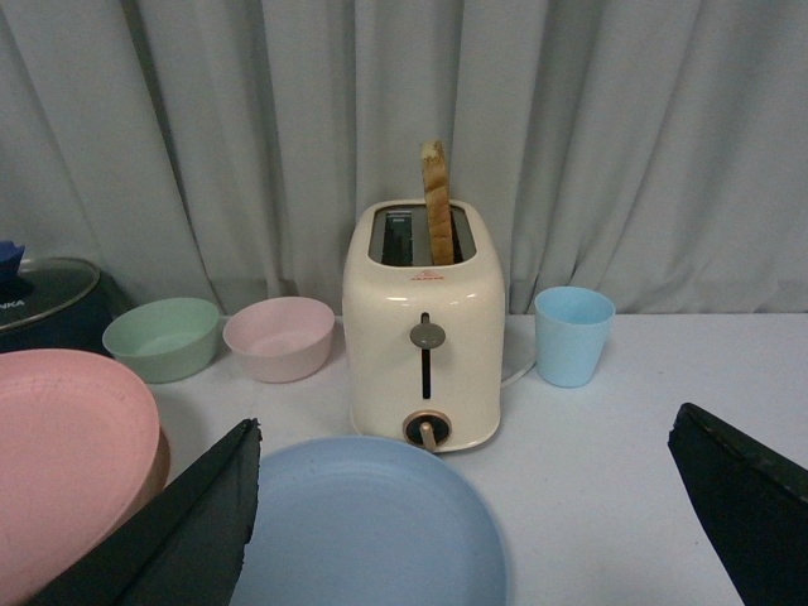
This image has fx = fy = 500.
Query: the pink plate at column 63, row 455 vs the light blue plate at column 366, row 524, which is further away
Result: The pink plate.
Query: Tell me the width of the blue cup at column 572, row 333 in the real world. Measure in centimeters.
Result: 6.7 centimeters.
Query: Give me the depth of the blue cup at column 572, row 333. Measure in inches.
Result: 18.5 inches.
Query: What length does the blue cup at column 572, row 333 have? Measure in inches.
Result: 4.1 inches.
